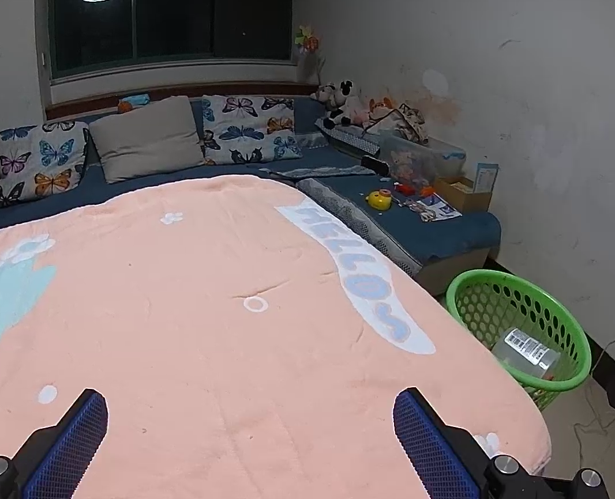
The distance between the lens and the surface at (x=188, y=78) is 247 cm.
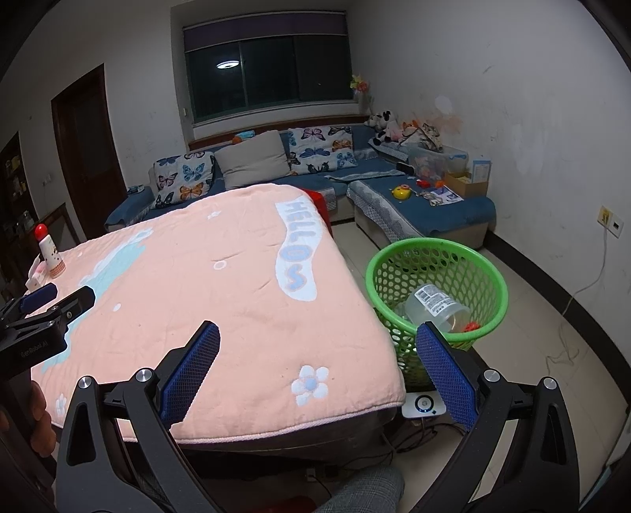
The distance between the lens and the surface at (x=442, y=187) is 142 cm.
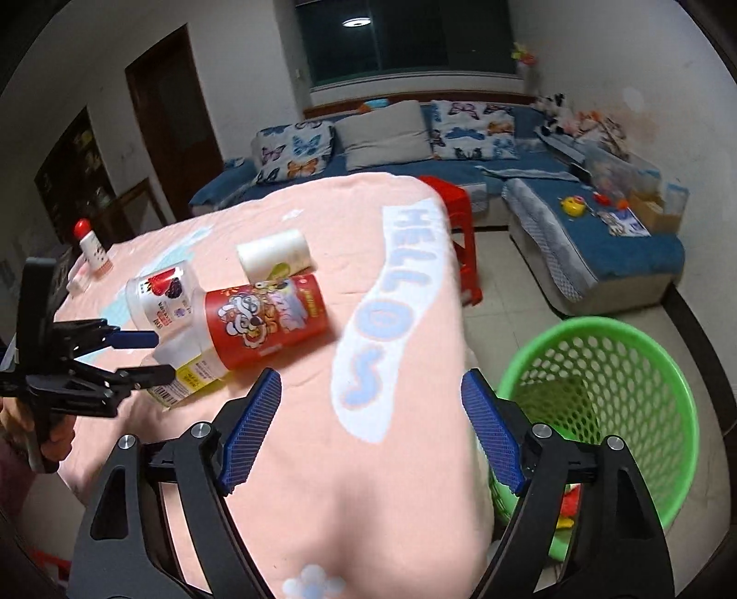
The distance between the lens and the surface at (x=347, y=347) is 26 cm.
